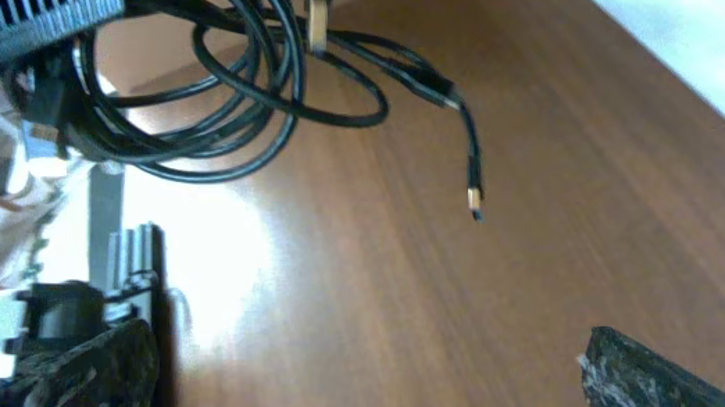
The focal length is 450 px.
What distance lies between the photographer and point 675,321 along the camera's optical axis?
0.432 m

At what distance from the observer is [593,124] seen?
1.873 feet

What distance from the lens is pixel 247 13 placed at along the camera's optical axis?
183 mm

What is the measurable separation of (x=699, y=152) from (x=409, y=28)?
1.521ft

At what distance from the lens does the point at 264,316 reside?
1.777ft

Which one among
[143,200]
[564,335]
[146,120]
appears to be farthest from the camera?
[146,120]

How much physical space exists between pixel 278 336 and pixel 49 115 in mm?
391

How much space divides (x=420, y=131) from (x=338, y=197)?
0.491 feet

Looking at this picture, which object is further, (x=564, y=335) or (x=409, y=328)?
(x=409, y=328)

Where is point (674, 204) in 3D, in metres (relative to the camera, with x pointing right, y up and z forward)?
(0.348, -0.002, 0.491)

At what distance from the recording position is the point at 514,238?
517 mm

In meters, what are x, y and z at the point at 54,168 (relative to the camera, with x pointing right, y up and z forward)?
(-0.129, 0.015, 0.190)

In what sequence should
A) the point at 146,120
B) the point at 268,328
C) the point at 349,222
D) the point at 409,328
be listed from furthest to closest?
the point at 146,120 → the point at 349,222 → the point at 268,328 → the point at 409,328

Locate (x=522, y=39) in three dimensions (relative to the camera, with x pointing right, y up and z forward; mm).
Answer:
(248, 253, 678)

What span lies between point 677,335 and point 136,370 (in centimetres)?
49.2

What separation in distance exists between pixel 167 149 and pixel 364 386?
0.353 m

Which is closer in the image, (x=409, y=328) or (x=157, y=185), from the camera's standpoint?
(x=409, y=328)

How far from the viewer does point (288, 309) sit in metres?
0.540

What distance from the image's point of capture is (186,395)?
516 millimetres

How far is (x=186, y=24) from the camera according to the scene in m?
0.777

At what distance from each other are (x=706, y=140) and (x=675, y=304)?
217 millimetres

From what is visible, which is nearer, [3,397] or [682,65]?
[3,397]

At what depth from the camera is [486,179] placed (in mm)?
566
